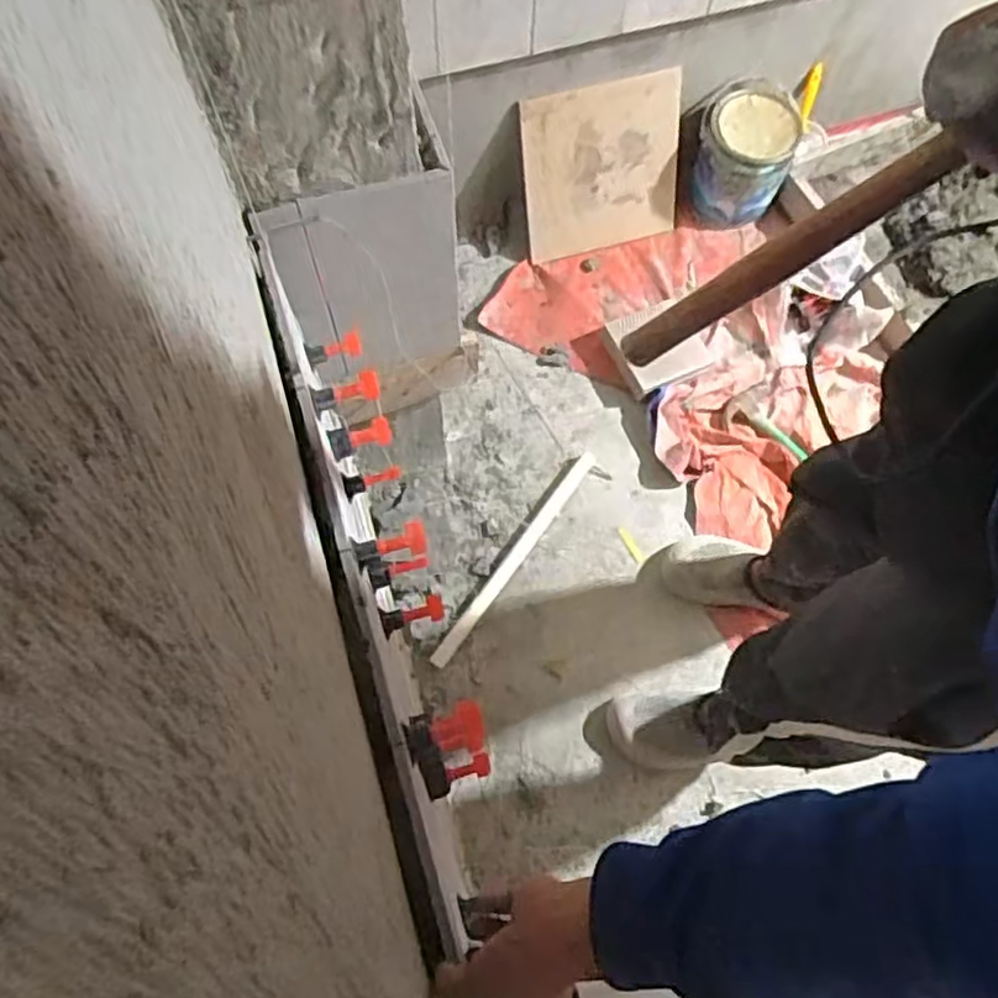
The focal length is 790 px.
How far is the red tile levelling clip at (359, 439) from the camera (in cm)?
78.9
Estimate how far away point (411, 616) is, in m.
0.729
